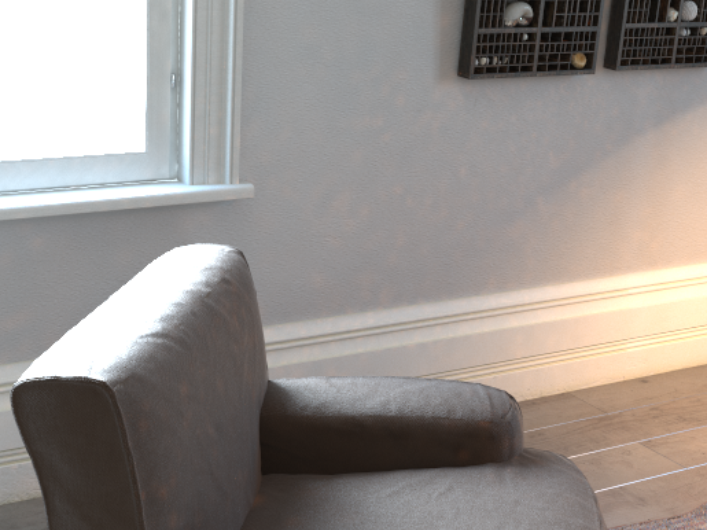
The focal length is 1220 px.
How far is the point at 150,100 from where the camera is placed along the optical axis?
3042 mm

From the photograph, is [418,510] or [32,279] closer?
[418,510]

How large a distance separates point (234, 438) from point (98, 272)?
3.20 feet

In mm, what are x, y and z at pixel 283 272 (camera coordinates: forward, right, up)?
(3348, -193, -20)

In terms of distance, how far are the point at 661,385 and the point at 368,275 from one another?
1187mm

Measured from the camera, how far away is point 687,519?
312 cm

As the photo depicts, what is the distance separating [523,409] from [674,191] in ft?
2.96

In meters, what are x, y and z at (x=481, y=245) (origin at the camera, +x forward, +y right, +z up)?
(3.69, 0.38, 0.06)

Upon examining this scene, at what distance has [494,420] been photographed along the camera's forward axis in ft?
7.89

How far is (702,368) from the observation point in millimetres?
4263

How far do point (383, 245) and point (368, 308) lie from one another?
0.62 feet

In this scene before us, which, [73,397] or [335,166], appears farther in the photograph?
[335,166]

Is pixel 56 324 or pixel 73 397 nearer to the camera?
pixel 73 397

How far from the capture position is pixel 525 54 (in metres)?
3.51

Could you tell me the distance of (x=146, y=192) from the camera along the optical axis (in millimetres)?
3006

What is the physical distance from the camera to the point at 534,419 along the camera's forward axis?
3.76 metres

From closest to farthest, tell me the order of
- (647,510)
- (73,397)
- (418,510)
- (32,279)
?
(73,397) → (418,510) → (32,279) → (647,510)

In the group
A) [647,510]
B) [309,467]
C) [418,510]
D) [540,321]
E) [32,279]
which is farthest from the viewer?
[540,321]

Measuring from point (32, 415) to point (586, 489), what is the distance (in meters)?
1.07

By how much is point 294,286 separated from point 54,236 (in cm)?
72

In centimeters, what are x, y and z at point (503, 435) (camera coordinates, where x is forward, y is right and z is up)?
(240, 29, -33)

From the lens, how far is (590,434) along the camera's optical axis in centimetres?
368

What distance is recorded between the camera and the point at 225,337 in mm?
2246
